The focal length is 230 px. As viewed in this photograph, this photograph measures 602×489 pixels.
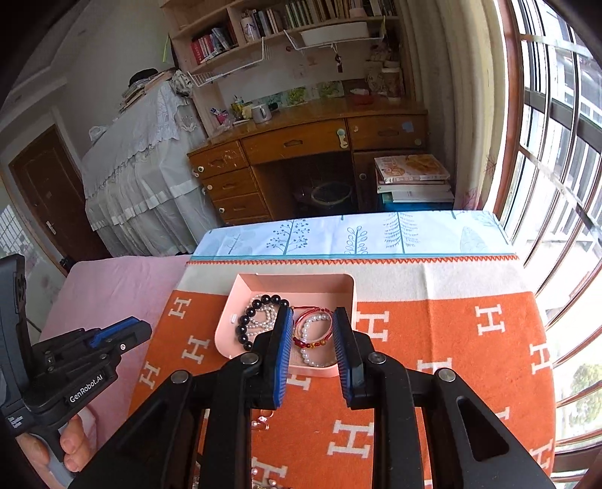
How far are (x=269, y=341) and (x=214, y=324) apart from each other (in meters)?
0.302

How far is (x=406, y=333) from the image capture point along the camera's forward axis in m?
0.266

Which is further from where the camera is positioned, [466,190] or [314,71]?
[314,71]

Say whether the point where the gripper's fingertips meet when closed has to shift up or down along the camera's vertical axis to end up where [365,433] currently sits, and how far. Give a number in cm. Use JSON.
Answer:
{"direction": "down", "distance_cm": 15.7}

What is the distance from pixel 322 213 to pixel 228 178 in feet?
1.811

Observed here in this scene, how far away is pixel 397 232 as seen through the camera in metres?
0.388

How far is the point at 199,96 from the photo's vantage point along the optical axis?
39.48 inches

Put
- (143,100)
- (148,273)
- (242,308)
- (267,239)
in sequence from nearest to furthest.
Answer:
1. (242,308)
2. (267,239)
3. (148,273)
4. (143,100)

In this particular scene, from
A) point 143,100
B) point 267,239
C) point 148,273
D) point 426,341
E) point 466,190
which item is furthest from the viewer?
point 143,100

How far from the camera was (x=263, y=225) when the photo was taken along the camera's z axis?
1.624 ft

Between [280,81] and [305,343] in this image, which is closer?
[305,343]

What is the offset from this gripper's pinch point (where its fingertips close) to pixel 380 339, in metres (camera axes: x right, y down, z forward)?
(0.086, 0.066, 0.141)

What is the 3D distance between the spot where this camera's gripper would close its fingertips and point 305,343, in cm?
16.7

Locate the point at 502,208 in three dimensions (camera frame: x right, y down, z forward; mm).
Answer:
(718, -189, 633)

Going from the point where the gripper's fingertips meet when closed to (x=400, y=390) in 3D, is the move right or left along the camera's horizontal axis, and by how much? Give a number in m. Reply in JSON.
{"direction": "right", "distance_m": 0.026}

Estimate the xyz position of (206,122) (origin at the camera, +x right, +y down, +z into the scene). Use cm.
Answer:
(-64.1, -83.5, 112.2)

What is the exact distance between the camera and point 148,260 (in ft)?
2.480

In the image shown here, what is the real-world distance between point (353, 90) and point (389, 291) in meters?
1.292

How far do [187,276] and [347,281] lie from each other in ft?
1.112

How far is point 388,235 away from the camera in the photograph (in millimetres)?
387

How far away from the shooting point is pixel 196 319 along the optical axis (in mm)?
358

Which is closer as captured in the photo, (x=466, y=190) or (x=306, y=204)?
(x=466, y=190)

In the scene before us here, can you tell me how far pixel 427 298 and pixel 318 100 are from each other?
132.5cm

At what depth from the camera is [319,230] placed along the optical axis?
17.22 inches

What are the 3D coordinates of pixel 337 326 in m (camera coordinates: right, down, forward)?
(0.012, 0.030, 0.101)

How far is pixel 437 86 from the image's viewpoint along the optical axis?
1.957 ft

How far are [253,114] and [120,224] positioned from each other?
1306 millimetres
